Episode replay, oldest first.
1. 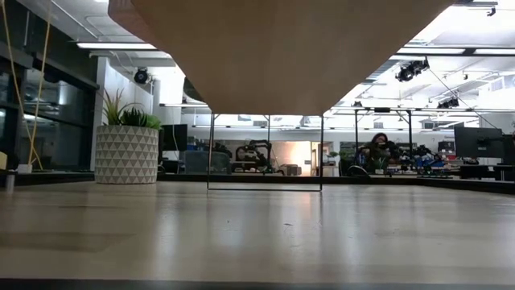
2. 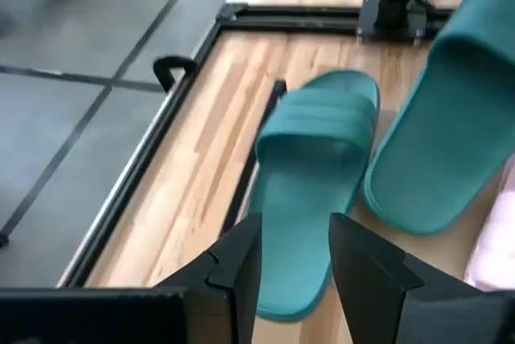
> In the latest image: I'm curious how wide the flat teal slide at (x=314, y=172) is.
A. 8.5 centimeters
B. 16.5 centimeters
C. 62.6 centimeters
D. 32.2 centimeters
A. 8.5 centimeters
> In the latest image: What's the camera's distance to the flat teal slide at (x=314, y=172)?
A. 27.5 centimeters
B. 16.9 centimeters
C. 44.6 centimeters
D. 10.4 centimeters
A. 27.5 centimeters
